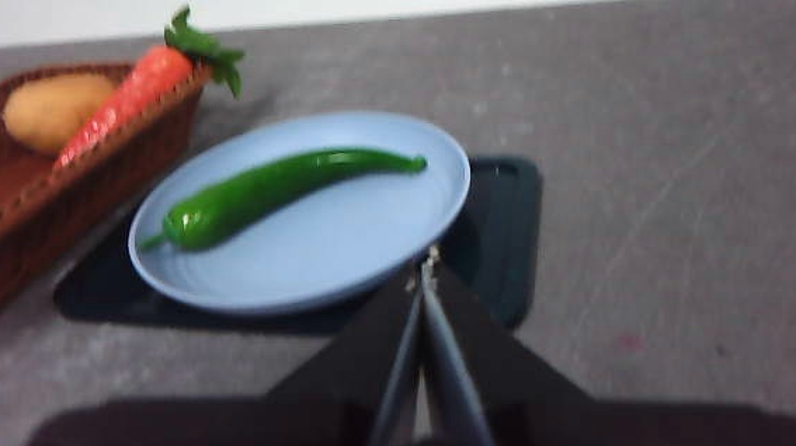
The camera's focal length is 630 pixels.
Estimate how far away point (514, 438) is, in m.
0.062
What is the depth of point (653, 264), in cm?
32.2
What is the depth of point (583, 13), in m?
0.665
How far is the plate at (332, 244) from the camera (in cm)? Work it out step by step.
True size ≈ 19.1 cm
Opposite edges: (136, 269), (466, 159)
Apparent size = √((466 − 136)² + (269 − 159)²) = 348 px
Depth = focal length × true size / apparent size = 630 × 19.1 / 348 = 34.6 cm
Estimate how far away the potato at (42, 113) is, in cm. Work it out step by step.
True size ≈ 6.5 cm
Opposite edges: (18, 141), (78, 74)
Apparent size = √((78 − 18)² + (141 − 74)²) = 90 px
Depth = focal length × true size / apparent size = 630 × 6.5 / 90 = 45.5 cm
